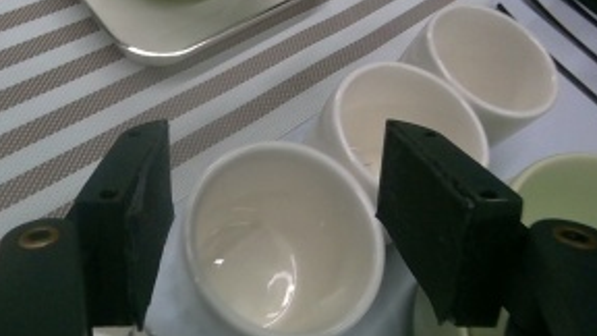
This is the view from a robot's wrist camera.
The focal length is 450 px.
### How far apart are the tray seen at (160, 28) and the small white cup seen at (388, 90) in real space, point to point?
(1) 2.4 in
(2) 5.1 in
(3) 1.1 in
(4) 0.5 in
(2)

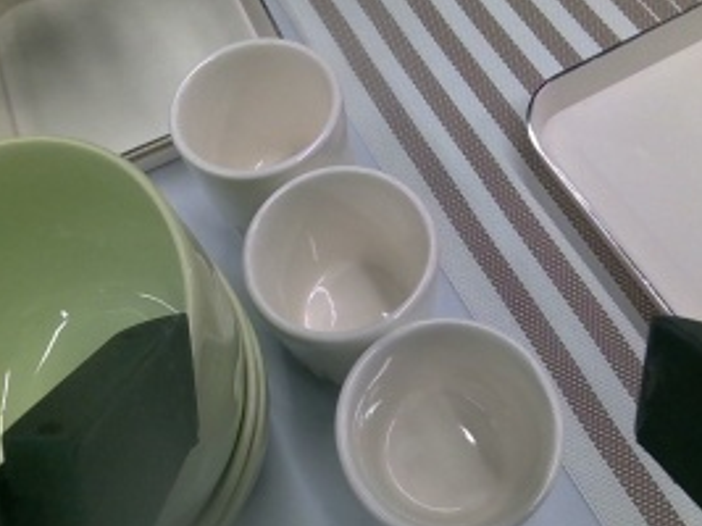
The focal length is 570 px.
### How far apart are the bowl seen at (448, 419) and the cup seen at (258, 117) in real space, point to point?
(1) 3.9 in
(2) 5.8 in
(2)

